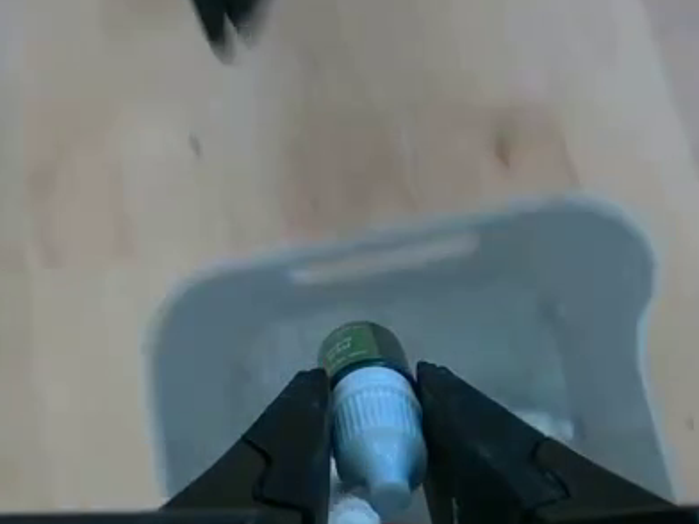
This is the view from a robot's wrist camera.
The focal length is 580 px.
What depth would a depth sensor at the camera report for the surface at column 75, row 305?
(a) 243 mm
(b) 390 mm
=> (a)
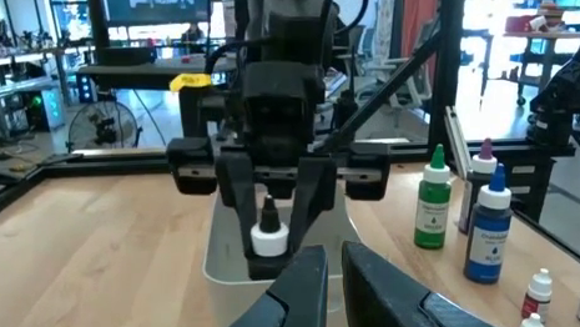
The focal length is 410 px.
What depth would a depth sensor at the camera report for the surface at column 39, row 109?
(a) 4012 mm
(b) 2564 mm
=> (a)
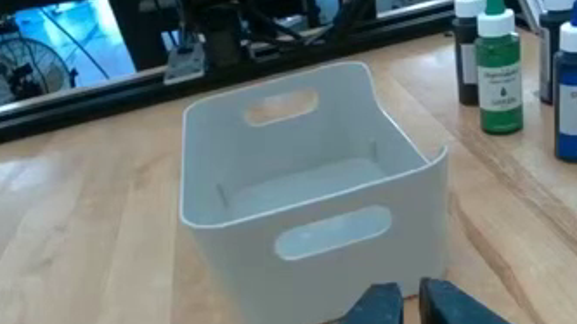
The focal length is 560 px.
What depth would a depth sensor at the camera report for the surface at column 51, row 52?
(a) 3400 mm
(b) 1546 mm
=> (a)
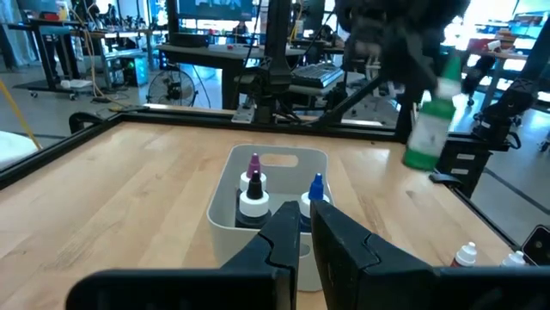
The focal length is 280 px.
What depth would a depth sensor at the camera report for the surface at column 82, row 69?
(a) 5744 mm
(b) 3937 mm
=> (b)
